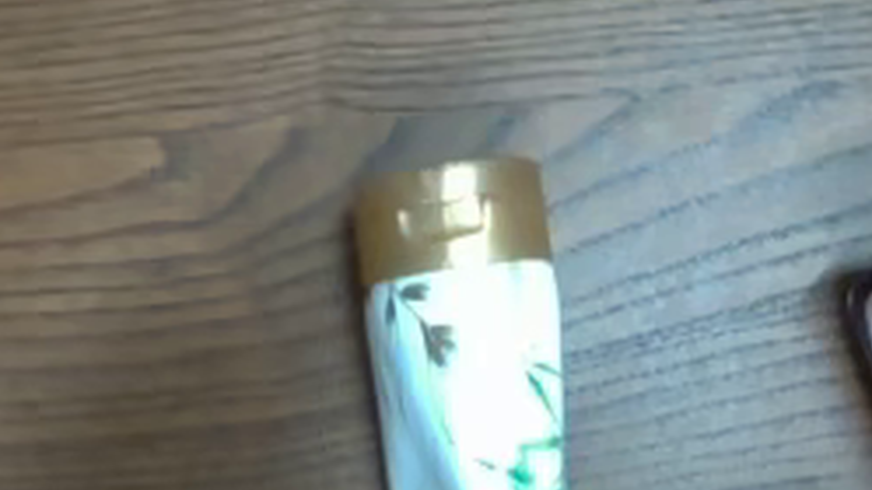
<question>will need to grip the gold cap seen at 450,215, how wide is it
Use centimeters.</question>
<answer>2.4 cm.</answer>
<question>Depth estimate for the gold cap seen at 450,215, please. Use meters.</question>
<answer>0.266 m.</answer>
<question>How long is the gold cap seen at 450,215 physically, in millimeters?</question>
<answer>47 mm.</answer>
